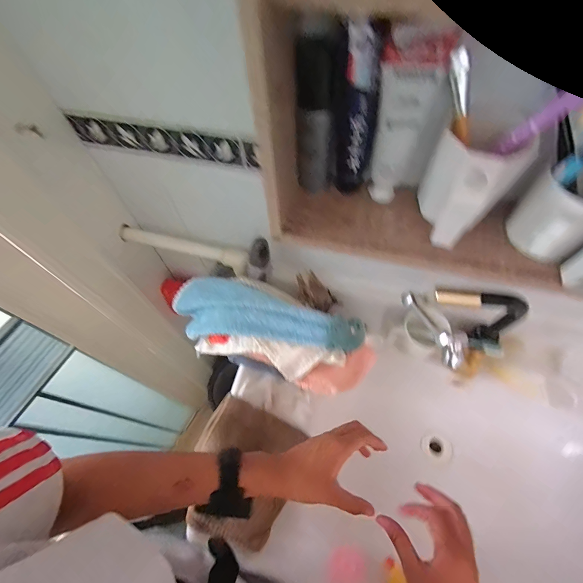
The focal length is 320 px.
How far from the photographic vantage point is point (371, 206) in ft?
1.226

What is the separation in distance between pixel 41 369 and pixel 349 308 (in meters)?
0.557

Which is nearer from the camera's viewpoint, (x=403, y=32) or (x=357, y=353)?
(x=403, y=32)

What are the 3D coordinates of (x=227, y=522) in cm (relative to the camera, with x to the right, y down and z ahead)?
(-9.2, 33.3, 45.6)

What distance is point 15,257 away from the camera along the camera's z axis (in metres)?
0.540

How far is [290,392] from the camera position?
57.1cm

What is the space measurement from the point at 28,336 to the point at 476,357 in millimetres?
745

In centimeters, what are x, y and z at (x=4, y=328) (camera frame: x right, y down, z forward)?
(-42.7, 5.6, 46.9)

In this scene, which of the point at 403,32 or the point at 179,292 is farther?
the point at 179,292

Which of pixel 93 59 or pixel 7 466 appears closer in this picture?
pixel 7 466

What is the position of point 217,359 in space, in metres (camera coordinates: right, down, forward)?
(-0.268, 0.246, 1.145)

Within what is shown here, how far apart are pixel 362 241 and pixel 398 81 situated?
14.9cm

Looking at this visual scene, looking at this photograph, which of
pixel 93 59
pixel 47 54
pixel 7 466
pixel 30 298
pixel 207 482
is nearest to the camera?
pixel 7 466

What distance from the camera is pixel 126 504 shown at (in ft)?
1.002

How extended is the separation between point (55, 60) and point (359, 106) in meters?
0.416

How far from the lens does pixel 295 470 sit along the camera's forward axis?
36.6cm

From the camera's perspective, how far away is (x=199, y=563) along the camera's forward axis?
36.2 centimetres

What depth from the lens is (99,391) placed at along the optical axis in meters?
0.710

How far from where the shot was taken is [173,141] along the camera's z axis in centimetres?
43.3

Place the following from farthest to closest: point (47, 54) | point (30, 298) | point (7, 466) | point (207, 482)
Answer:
1. point (30, 298)
2. point (47, 54)
3. point (207, 482)
4. point (7, 466)

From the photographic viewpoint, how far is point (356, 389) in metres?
0.647

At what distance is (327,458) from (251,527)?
0.196m

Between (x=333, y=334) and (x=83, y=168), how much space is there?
19.25 inches
